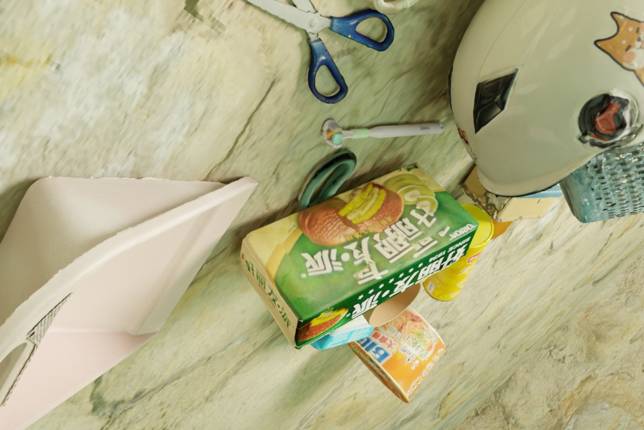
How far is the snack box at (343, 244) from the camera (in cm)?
61.9
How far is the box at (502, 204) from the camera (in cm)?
86.7
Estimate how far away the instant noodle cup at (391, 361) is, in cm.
97.5
